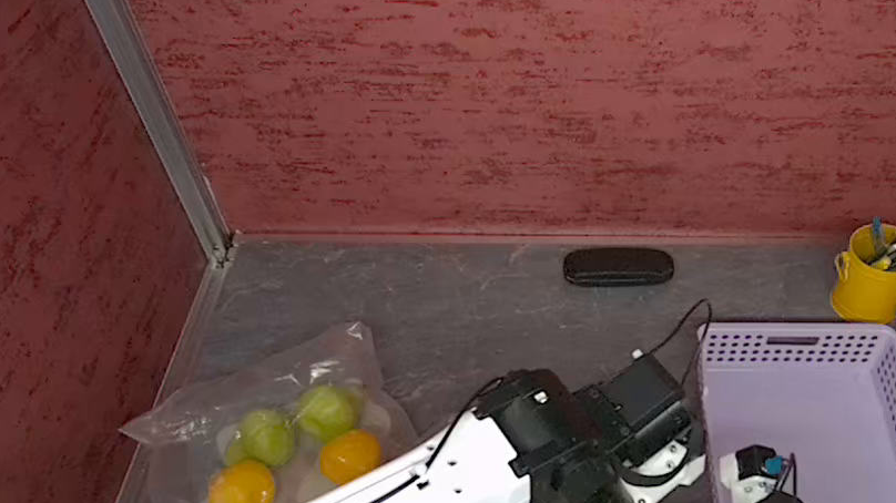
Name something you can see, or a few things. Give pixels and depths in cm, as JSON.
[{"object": "black glasses case", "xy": [586, 264], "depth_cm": 118.5}, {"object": "pens in cup", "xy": [894, 248], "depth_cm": 99.4}]
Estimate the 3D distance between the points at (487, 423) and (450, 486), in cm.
4.8
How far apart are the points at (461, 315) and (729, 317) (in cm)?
38.4
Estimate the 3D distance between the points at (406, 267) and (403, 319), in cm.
9.1
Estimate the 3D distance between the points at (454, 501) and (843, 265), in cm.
78.7
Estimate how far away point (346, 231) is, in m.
1.27
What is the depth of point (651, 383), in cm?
57.8
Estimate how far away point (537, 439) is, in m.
0.50
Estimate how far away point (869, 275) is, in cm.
107.5
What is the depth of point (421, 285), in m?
1.18
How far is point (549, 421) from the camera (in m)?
0.51
